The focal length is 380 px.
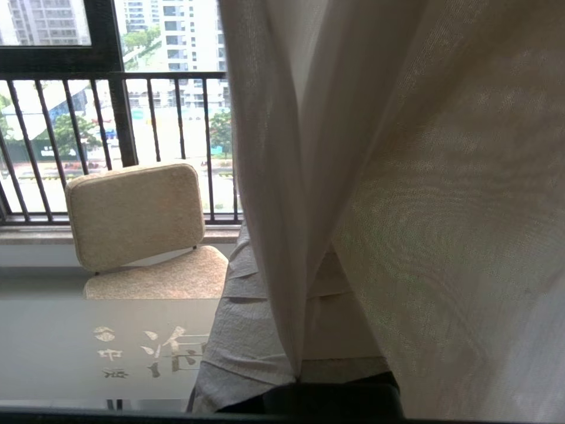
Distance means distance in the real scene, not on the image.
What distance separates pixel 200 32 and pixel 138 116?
492 millimetres

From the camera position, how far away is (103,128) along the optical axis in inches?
70.90

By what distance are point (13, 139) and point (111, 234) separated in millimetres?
851

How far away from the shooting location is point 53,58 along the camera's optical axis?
5.309ft

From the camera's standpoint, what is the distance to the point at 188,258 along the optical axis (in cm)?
165.5

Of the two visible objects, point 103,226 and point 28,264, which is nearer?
point 103,226

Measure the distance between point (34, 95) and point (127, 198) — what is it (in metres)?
0.744

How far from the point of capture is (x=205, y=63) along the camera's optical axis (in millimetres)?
1727

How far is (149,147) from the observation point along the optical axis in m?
1.878

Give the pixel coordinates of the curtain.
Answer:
(399, 177)

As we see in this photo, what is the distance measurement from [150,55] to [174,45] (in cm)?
12.2

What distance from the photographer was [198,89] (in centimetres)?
175.3

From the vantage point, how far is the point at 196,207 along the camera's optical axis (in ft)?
5.472

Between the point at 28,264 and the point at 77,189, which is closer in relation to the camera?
the point at 77,189

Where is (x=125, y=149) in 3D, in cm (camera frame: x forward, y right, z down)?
(187.0, -80.9, -31.8)

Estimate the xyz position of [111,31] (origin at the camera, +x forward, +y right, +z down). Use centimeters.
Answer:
(160.7, -75.9, -80.1)

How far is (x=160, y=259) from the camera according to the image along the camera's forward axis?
1642mm
